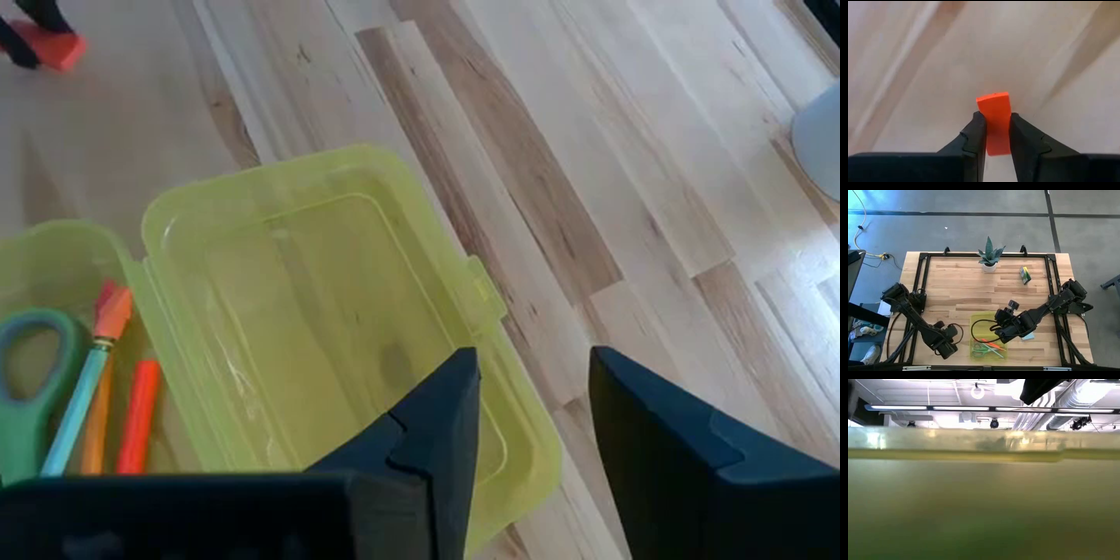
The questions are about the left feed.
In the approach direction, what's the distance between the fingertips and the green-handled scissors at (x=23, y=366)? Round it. 0.11 m
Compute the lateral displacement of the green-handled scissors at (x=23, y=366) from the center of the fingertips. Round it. left: 0.23 m
